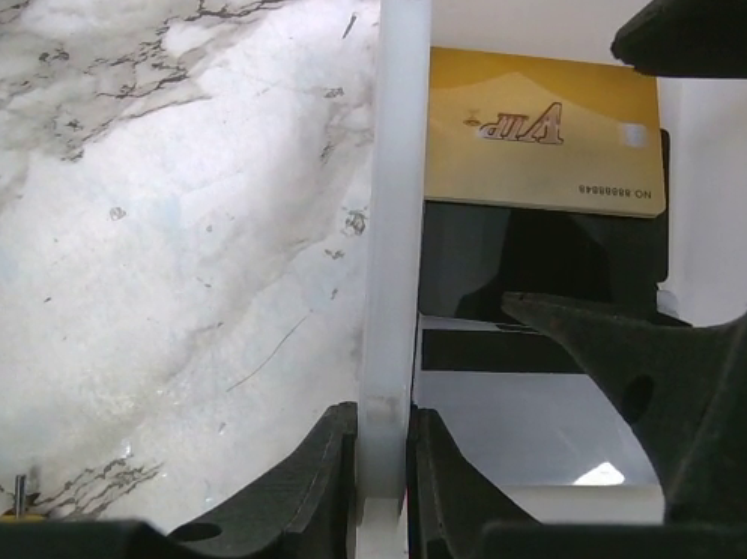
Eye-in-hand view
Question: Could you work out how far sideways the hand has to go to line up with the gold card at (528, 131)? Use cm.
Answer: 4.5 cm to the right

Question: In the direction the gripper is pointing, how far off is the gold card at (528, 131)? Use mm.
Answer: 95 mm

